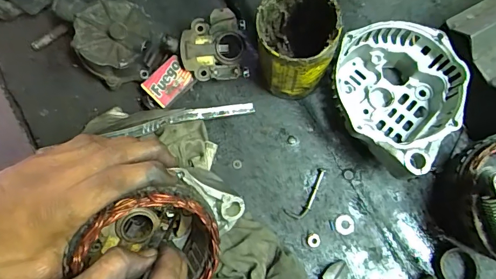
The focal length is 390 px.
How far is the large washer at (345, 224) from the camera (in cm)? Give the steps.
Opposite edges: (344, 214), (344, 235)
Actual size ~ 2.1 cm
Size in the image = 235 - 214 = 21 px
Distance = focal length * actual size / size in the image = 390 * 2.1 / 21 = 39.0 cm
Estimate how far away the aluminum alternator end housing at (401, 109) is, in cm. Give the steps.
Opposite edges: (401, 20), (401, 178)
Actual size ~ 16.0 cm
Size in the image = 178 - 20 = 158 px
Distance = focal length * actual size / size in the image = 390 * 16.0 / 158 = 39.5 cm
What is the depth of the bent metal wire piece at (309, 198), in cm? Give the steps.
Opposite edges: (325, 170), (287, 215)
Actual size ~ 6.2 cm
Size in the image = sqrt((325 - 287)**2 + (215 - 170)**2) = 59 px
Distance = focal length * actual size / size in the image = 390 * 6.2 / 59 = 41.0 cm
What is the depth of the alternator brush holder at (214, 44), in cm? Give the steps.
Opposite edges: (217, 8), (217, 80)
Actual size ~ 8.0 cm
Size in the image = 80 - 8 = 72 px
Distance = focal length * actual size / size in the image = 390 * 8.0 / 72 = 43.3 cm
